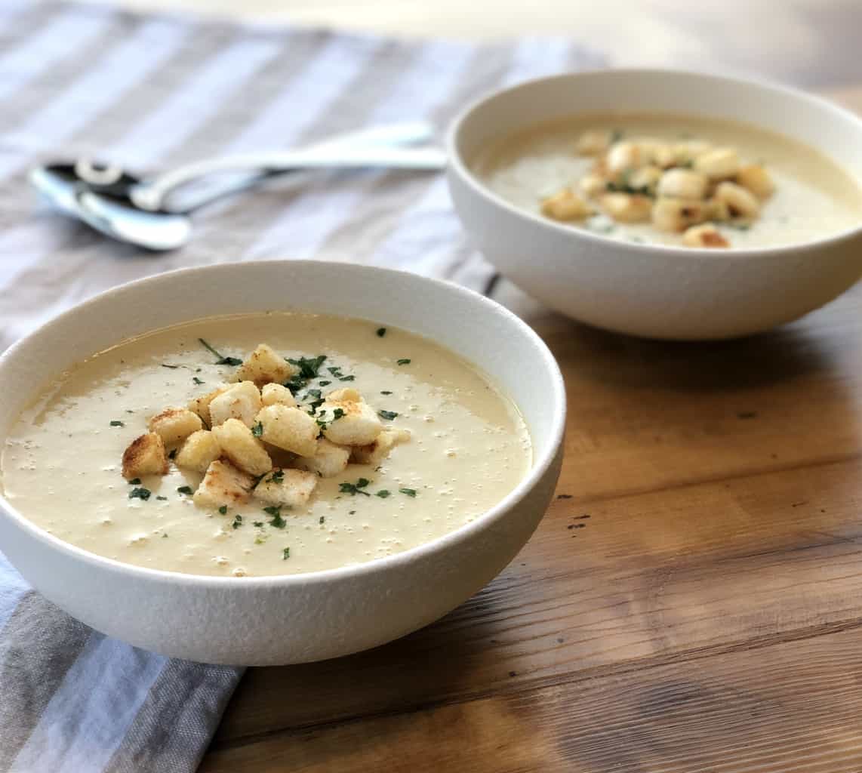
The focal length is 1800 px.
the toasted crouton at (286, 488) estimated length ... 2 centimetres
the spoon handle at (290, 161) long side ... 13 centimetres
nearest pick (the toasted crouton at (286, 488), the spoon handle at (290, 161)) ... the toasted crouton
